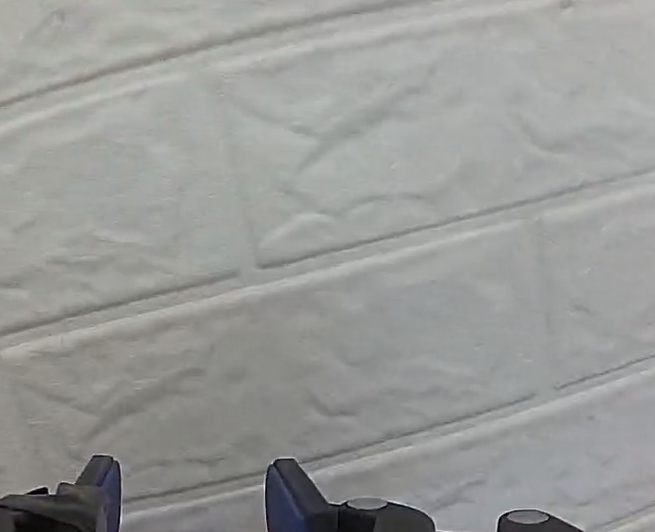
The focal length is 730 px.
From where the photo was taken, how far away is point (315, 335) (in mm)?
288

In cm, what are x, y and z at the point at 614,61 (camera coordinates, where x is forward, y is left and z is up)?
(27.9, -12.0, 8.4)

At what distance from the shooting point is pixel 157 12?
0.255 meters

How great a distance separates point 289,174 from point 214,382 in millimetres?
87

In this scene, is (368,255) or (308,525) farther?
(368,255)

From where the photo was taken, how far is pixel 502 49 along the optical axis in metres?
0.273

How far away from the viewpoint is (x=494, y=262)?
0.953ft

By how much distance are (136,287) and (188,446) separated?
7.0 cm

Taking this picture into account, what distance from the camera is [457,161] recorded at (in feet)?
0.920

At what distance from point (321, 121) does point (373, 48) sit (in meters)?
0.034

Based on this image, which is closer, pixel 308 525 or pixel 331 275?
pixel 308 525

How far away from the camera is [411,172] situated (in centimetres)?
27.9

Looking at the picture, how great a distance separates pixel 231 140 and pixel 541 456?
0.626 ft

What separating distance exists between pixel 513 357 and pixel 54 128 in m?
0.205

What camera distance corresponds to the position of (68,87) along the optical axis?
0.256 metres

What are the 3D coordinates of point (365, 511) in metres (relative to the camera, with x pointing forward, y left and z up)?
(0.096, -0.006, -0.033)

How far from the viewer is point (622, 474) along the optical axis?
12.58 inches

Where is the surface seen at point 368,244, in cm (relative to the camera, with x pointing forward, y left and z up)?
(28.3, -1.6, 0.8)

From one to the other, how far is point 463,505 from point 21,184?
23.1 cm

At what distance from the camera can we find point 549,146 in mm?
283

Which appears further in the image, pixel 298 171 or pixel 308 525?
pixel 298 171
